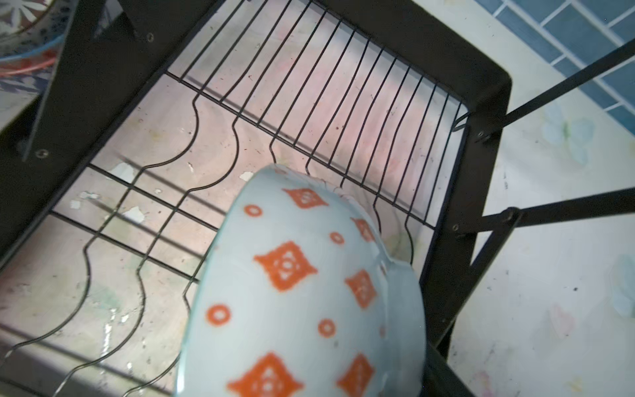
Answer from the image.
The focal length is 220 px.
(1) Which of the two, pixel (218, 59) or pixel (332, 360), is further from the camera?
Solution: pixel (218, 59)
(2) does pixel (571, 44) sit closer to the lens than pixel (537, 361) does
Yes or no?
Solution: No.
(3) Pixel (585, 150) closer than pixel (159, 282)? Yes or no?
Solution: No.
(4) So how far away from us is pixel (294, 329) in this picture? Use cm. Leave out the unit.
Solution: 4.9
